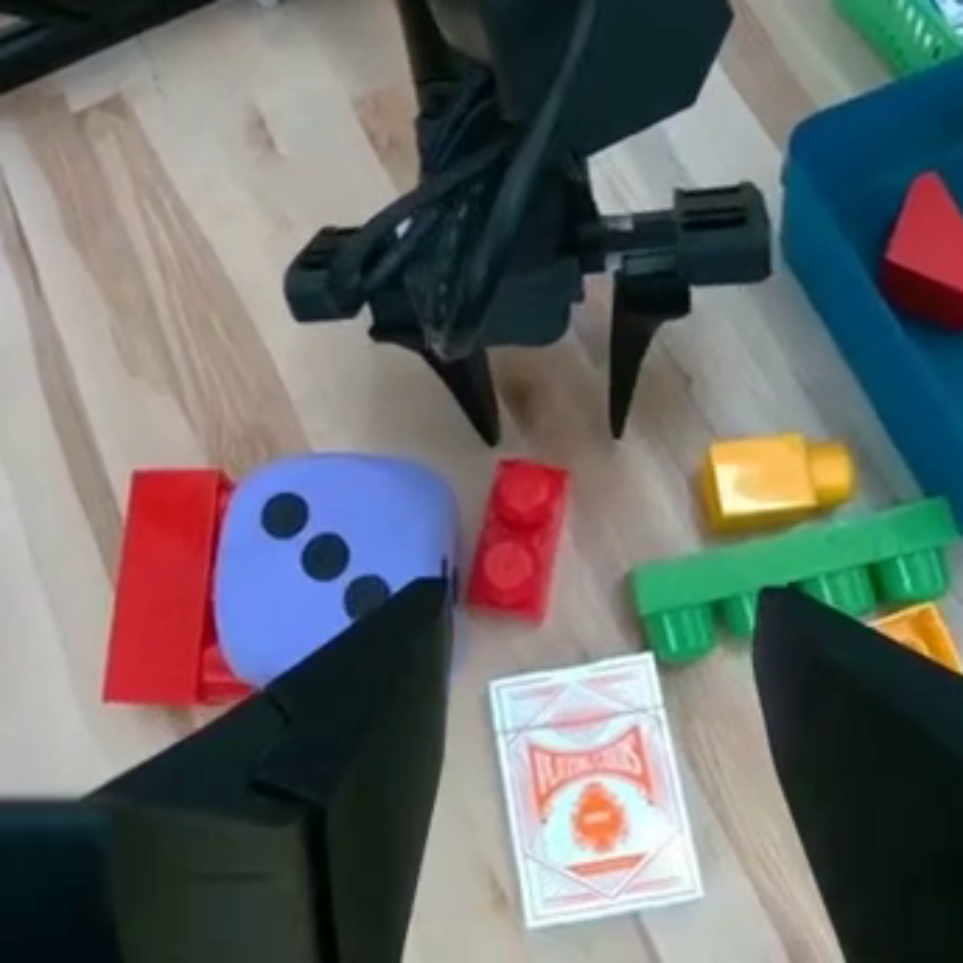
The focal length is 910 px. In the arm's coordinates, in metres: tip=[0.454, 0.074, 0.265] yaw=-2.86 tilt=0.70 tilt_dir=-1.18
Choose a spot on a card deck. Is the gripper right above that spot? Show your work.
Card deck: at (594, 804)
Going straight down, the gripper lands at: (604, 728)
Gap right in the image ≈ -0.005 m
Gap up in the image ≈ -0.027 m
Image right, in the arm's axes = (cos(yaw), sin(yaw)) = (cos(-2.86), sin(-2.86)) = (-0.961, -0.278)
Image up, in the arm's axes = (-sin(yaw), cos(yaw)) = (0.278, -0.961)
Move = gap right × image right + gap up × image up = -0.005 × (-0.961, -0.278) + (-0.027) × (0.278, -0.961) = (-0.003, 0.027) m
Target = tip + move = (0.454, 0.074) + (-0.003, 0.027) = (0.451, 0.101) m
Distance to move = √((-0.003)² + 0.027²) = 0.027 m
Lined up (within 0.02 m)? 0.027 ≥ 0.02, so no
